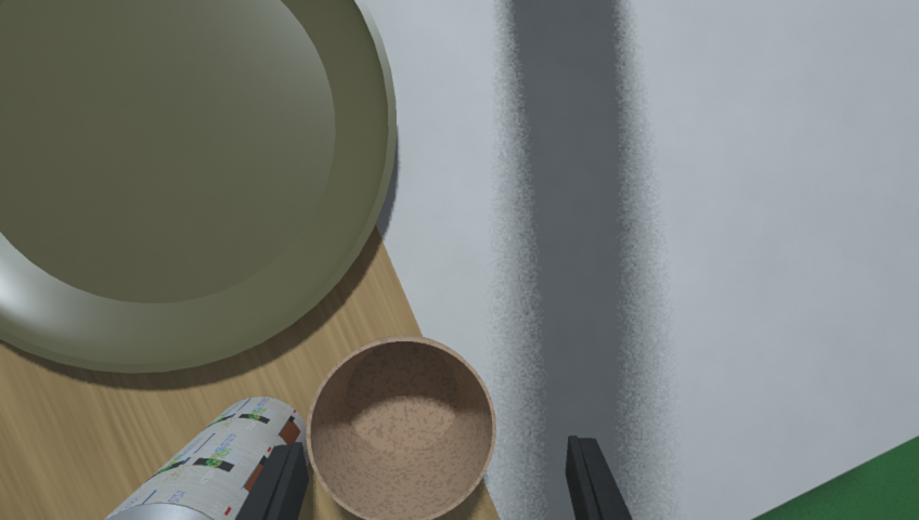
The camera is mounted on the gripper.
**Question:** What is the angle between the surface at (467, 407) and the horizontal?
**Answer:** about 78°

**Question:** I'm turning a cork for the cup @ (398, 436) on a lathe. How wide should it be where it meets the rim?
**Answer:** about 7.9 centimeters

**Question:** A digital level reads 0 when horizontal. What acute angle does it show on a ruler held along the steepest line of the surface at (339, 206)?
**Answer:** about 24°

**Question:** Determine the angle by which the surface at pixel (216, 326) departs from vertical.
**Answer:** about 63°

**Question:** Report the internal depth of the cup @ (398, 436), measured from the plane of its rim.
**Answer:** about 5.7 centimeters

